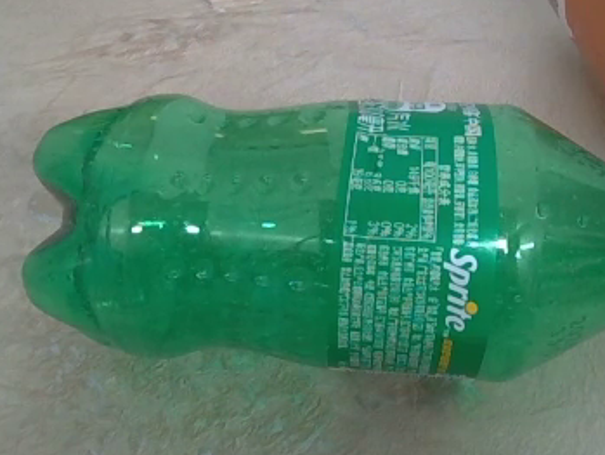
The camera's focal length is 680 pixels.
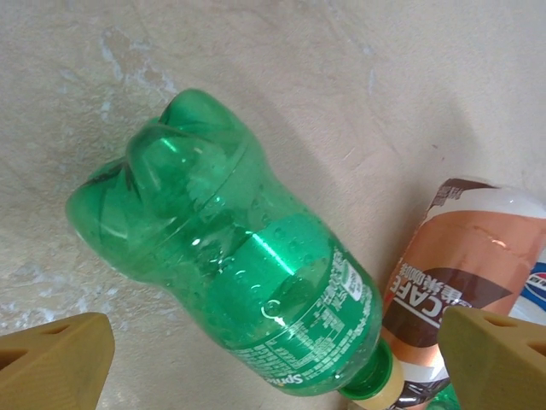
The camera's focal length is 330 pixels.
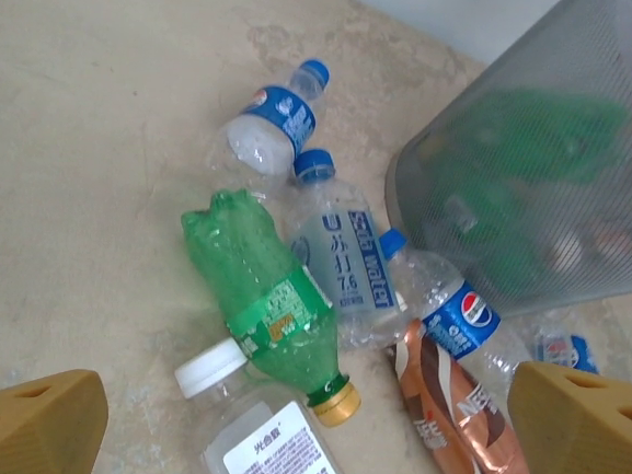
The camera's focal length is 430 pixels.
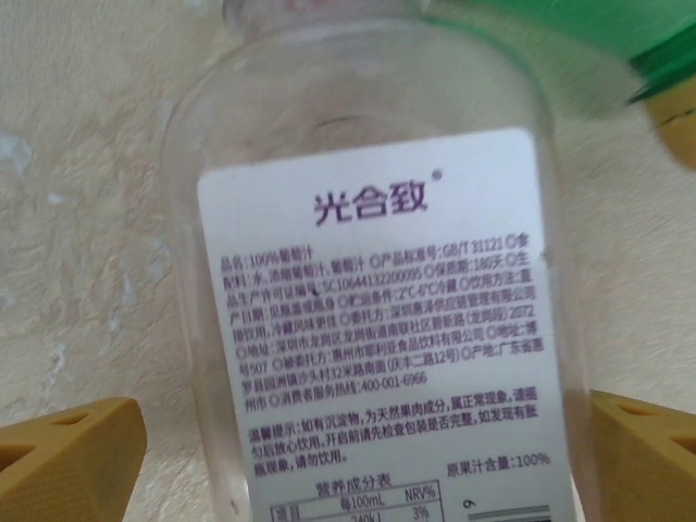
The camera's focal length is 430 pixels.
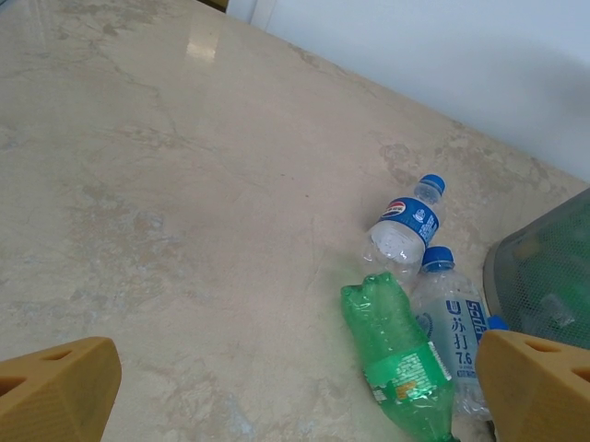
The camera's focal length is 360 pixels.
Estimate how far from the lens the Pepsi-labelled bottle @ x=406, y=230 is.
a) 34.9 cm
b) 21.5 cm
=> a)
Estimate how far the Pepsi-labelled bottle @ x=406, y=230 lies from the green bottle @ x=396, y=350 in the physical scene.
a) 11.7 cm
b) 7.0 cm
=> a)
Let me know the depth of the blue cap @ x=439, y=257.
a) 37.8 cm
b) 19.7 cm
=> a)
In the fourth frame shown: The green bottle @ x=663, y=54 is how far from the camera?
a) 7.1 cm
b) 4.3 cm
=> a)
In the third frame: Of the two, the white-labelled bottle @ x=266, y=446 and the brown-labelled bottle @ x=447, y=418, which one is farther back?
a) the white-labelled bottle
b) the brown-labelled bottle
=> b)
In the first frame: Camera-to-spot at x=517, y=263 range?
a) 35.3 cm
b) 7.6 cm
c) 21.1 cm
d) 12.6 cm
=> d)
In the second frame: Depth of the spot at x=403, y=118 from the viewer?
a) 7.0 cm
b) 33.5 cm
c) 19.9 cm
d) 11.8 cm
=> c)
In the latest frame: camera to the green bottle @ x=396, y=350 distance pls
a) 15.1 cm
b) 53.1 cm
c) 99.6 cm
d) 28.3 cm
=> d)
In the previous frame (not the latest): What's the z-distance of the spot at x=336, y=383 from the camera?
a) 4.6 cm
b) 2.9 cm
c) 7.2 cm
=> c)
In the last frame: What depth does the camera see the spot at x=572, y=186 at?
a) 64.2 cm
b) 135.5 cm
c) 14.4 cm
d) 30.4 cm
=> a)
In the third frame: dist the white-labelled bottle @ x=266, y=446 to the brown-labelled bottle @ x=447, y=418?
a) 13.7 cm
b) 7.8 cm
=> a)
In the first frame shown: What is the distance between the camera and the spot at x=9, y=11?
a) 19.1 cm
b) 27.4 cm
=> b)
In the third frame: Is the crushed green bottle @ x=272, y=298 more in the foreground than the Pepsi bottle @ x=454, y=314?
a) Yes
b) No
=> a)
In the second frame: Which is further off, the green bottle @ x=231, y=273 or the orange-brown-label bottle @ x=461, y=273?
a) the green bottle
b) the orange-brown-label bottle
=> b)
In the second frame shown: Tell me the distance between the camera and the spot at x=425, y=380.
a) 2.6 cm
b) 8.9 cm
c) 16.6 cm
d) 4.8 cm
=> c)
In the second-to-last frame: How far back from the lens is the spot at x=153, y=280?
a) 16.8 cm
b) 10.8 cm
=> b)
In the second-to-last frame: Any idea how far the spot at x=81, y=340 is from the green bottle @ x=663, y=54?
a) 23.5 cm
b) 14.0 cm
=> b)
